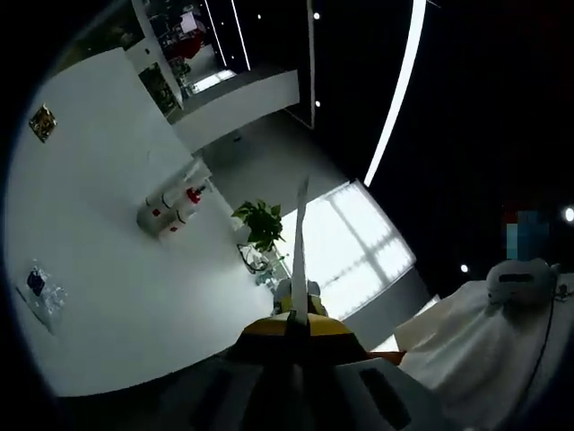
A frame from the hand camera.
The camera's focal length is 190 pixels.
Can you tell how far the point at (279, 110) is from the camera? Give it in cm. The camera is 366.7 cm from the point at (279, 110).
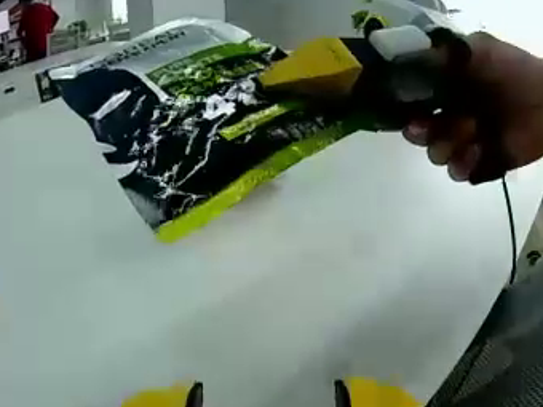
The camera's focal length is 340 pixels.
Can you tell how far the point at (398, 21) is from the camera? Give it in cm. The camera is 20.4 cm from the point at (398, 21).
